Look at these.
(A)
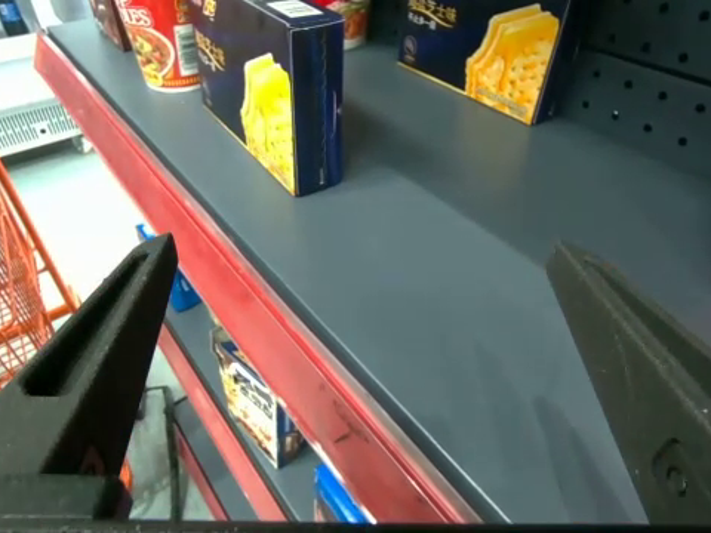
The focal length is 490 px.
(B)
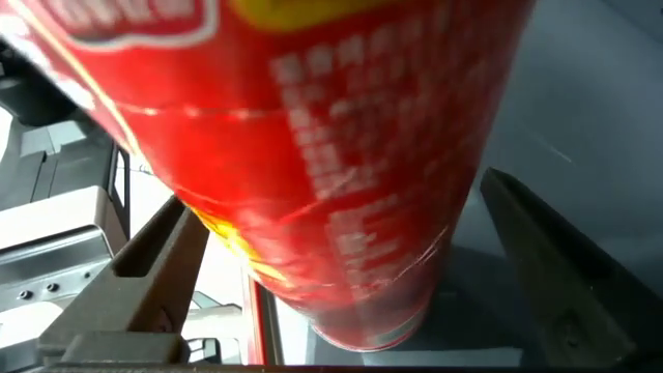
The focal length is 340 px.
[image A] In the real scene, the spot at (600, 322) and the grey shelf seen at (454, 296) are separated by 157 mm, point to point.
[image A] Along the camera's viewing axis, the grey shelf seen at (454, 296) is 259 mm out.
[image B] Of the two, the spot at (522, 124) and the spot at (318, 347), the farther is the spot at (522, 124).
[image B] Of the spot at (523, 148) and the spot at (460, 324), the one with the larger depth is the spot at (523, 148).
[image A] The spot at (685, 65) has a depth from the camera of 352 mm.
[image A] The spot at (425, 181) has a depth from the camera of 334 mm.
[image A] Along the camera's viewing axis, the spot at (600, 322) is 102 mm out.
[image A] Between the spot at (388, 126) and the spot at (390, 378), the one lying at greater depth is the spot at (388, 126).
